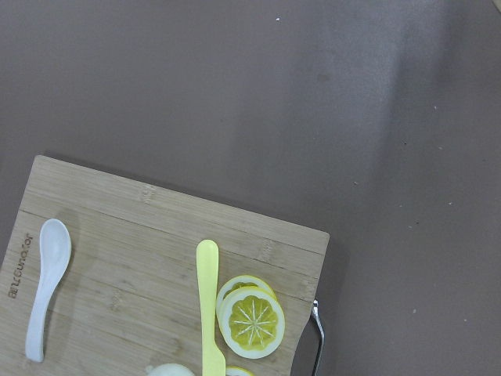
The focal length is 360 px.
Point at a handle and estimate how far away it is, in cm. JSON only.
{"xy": [34, 346], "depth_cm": 36.7}
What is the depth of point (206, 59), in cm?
39.4
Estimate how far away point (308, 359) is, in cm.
33.8
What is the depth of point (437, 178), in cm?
33.8
